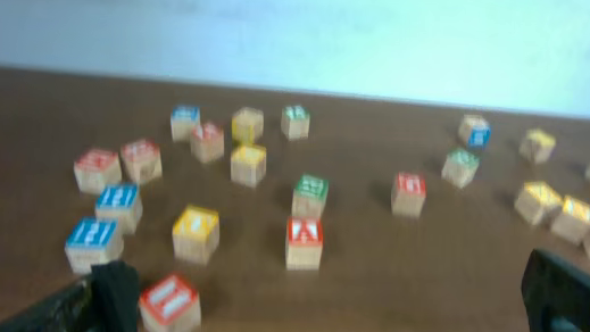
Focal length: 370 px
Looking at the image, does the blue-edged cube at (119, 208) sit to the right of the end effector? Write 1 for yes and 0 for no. 0
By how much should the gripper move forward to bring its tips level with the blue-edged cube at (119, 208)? 193 mm
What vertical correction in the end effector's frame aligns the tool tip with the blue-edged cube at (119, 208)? 116 mm down
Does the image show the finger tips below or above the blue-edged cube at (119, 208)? below
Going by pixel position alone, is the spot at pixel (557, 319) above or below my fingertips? below
